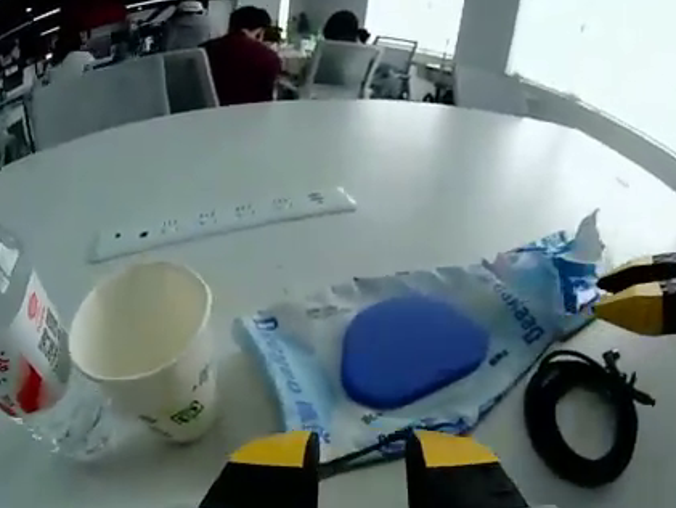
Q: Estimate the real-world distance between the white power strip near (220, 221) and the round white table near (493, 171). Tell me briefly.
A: approx 41.2 cm
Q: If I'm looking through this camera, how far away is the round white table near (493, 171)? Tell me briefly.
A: 49.5 cm from the camera.
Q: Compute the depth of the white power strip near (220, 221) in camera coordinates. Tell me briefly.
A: 36.3 cm, roughly.
